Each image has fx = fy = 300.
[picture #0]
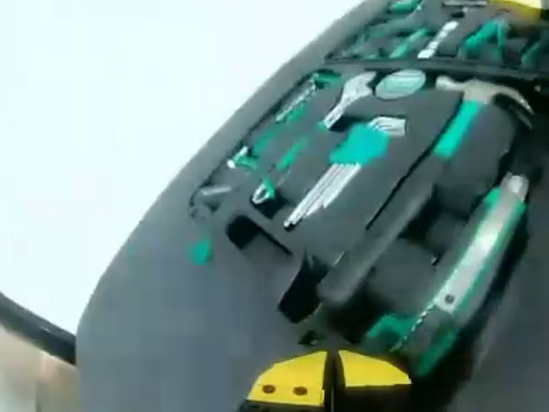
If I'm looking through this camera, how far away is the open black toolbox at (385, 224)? 0.181 m.
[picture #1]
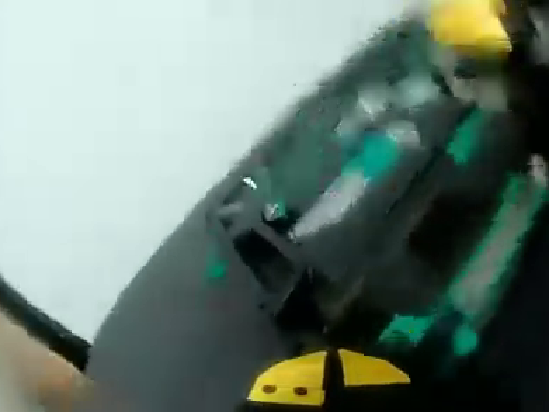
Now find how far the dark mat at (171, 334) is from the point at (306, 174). 0.246 m.
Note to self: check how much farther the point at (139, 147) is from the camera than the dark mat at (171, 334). 0.236 m.
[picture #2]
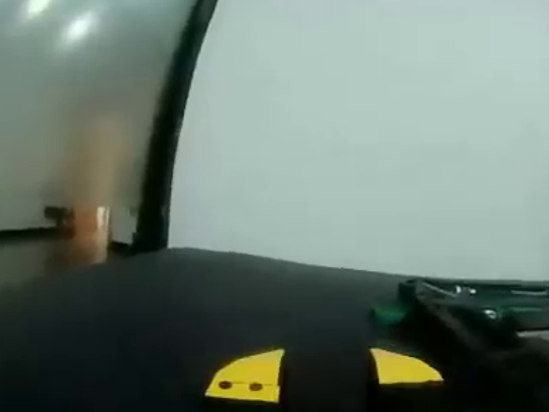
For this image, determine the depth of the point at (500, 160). 0.550 m.
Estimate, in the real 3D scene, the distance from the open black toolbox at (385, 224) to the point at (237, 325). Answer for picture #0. 0.161 m.
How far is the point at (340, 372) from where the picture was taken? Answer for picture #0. 0.085 m.
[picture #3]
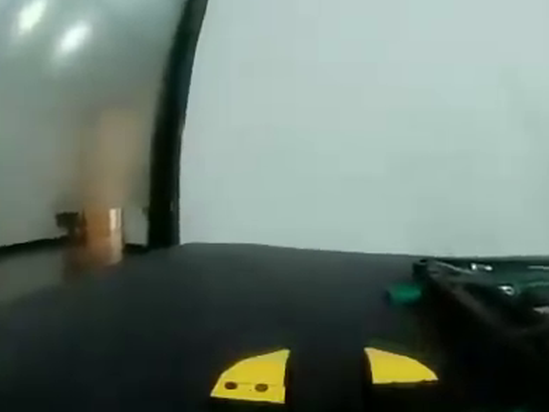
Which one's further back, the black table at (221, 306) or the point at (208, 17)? The point at (208, 17).
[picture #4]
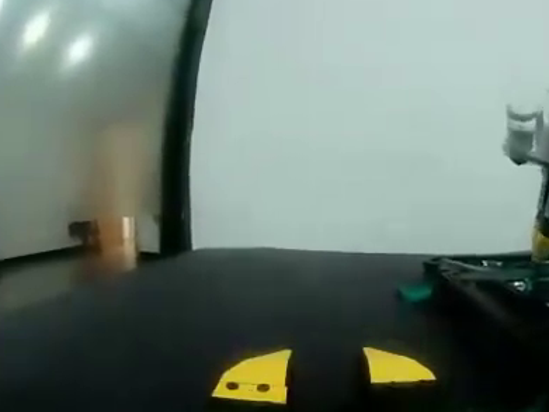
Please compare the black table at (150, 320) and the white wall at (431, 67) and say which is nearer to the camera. The black table.
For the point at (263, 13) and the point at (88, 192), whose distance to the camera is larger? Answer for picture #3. The point at (263, 13).
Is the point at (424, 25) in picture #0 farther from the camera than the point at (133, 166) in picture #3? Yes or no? No.
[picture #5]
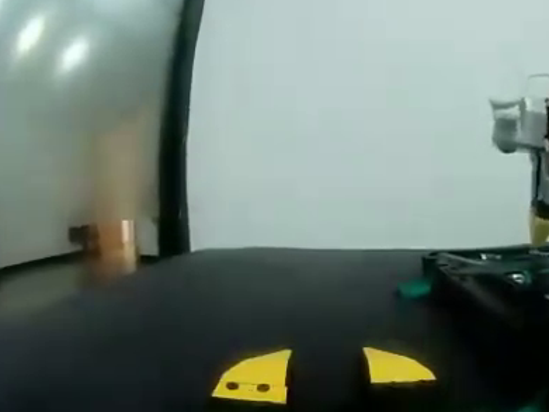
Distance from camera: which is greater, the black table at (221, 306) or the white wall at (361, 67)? The white wall.
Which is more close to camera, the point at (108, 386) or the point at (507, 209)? The point at (108, 386).
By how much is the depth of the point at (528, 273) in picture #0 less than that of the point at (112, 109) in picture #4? 0.375 m.
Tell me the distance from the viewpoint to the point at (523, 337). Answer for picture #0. 0.092 m.
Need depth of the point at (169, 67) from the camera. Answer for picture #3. 0.643 m.
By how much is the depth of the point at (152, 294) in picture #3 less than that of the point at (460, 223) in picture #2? 0.357 m.
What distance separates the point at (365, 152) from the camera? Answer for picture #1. 0.249 m.
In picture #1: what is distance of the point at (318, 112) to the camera 0.406 m.
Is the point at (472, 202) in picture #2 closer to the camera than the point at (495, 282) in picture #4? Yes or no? No.
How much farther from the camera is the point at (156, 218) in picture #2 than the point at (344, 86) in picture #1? 0.245 m.
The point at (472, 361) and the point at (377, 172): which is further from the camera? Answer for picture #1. The point at (377, 172).
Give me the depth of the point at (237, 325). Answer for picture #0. 0.254 m.
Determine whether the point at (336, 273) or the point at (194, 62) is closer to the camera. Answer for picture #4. The point at (336, 273).
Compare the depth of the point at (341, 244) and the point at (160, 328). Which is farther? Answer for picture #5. The point at (341, 244).
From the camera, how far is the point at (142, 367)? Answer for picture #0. 0.308 m.
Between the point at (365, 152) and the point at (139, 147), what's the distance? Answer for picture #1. 0.481 m.
